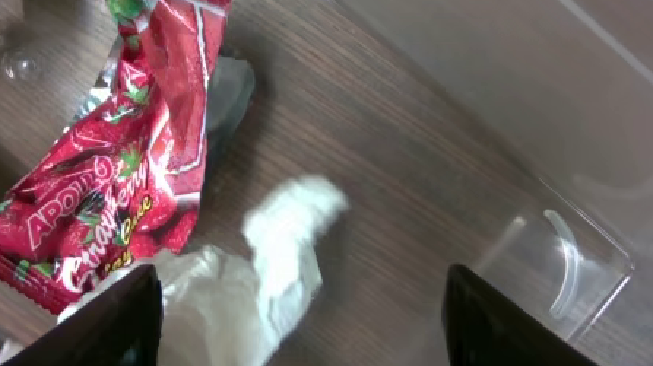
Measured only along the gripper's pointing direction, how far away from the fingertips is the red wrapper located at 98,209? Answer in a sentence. Along the tool axis, the red wrapper located at 98,209 sits beyond the tool tip by 4.3 centimeters.
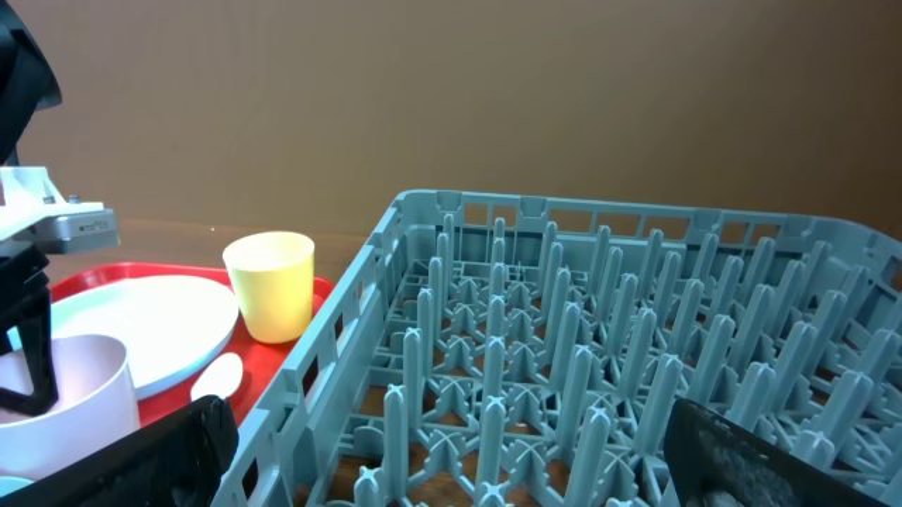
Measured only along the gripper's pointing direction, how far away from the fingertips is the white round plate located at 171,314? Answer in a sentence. Along the tool axis, the white round plate located at 171,314 sits beyond the tool tip by 30.0 centimeters.
